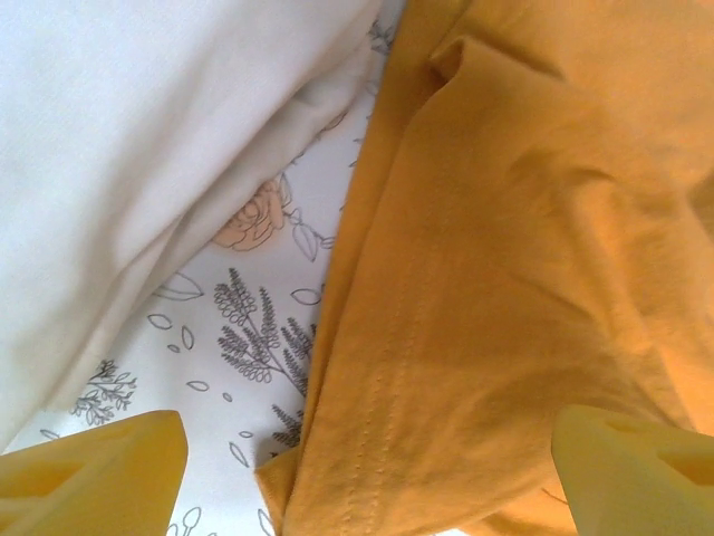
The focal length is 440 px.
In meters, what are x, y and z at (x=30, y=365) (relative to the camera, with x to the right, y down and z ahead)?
(-0.071, 0.021, 0.092)

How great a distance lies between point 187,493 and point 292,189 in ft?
0.309

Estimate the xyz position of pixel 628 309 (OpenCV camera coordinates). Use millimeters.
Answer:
(82, 13, 132)

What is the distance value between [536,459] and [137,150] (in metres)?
0.123

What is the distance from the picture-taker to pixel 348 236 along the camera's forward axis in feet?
0.445

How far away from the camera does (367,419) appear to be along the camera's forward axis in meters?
0.122

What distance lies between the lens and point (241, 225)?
0.130m

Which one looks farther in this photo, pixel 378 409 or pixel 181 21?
pixel 378 409

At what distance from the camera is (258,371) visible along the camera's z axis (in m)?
0.130

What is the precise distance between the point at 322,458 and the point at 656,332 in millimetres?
110

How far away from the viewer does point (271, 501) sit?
12.2 cm

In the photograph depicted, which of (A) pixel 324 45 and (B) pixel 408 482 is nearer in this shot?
(A) pixel 324 45

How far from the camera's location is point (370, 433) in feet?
0.396

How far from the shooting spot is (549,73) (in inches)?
6.06

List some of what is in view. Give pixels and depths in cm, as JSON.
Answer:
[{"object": "white cloth", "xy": [135, 146], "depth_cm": 8.4}, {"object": "orange shirt", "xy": [513, 247], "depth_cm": 13.6}]

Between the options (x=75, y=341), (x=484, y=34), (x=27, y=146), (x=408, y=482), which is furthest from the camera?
(x=484, y=34)

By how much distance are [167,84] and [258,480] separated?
0.347ft

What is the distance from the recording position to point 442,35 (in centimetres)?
14.3
